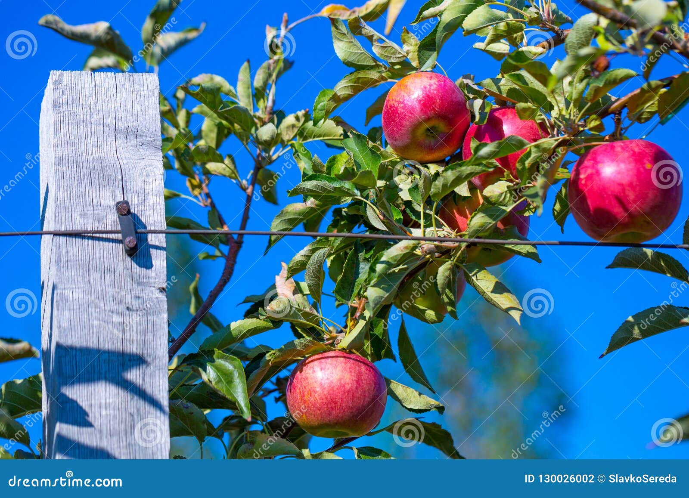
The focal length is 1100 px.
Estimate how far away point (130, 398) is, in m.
0.624
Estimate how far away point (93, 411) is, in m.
0.620
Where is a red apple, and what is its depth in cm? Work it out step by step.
Position in the image: (625, 191)
Endpoints: (569, 200), (681, 181)
Span in pixels = √((681 − 569)² + (200 − 181)²) = 114 px
Real span ≈ 7.3 cm
Depth = focal length × real span ÷ span in pixels = 1100 × 7.3 ÷ 114 = 70.4 cm
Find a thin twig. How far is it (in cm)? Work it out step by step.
Position in the image: (225, 270)
Endpoints: (172, 359), (260, 160)
Span in pixels = √((260 − 172)² + (359 − 160)²) = 218 px
Real span ≈ 19.2 cm
Depth = focal length × real span ÷ span in pixels = 1100 × 19.2 ÷ 218 = 96.9 cm
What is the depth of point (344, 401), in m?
0.777
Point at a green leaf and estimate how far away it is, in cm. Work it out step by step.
Position in the image: (90, 35)
Endpoints: (41, 18), (131, 49)
Span in pixels = √((131 − 41)² + (49 − 18)²) = 95 px
Real span ≈ 8.6 cm
Depth = focal length × real span ÷ span in pixels = 1100 × 8.6 ÷ 95 = 99.6 cm
